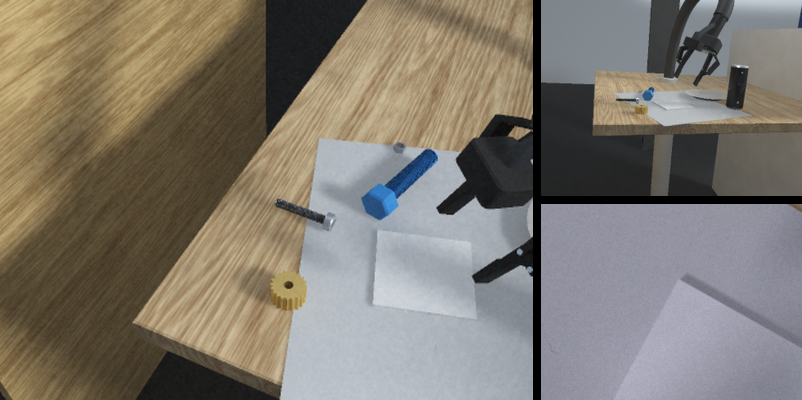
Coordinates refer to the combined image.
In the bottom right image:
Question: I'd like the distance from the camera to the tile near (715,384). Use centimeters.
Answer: 17 cm

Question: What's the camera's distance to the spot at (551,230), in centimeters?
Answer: 18 cm

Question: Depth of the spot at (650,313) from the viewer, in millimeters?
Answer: 176 mm

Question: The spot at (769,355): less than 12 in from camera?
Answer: yes

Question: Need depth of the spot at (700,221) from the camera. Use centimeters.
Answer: 19 cm

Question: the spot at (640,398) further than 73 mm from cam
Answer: yes

